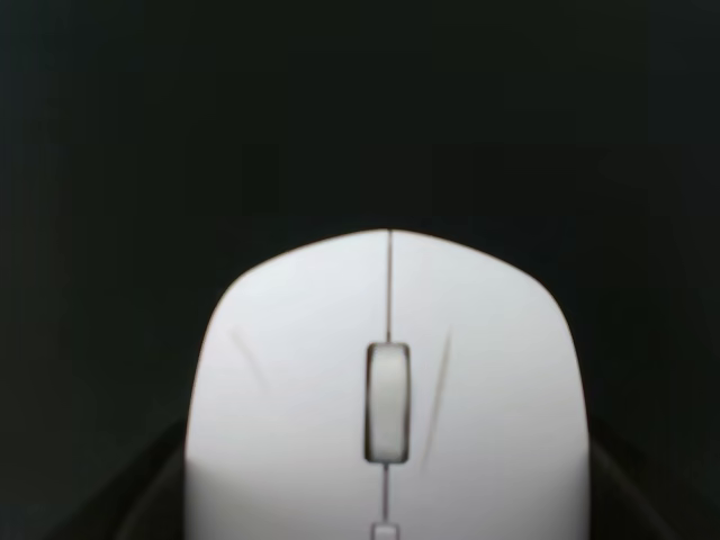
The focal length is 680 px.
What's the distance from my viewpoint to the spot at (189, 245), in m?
It's about 0.156 m away.
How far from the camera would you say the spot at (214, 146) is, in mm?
Looks like 155 mm.
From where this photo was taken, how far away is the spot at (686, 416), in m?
The spot at (686, 416) sits about 0.161 m away.
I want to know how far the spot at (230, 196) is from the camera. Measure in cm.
I'd estimate 15.5 cm.
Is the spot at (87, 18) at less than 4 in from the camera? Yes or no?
no
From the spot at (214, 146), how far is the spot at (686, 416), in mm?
They're about 127 mm apart.
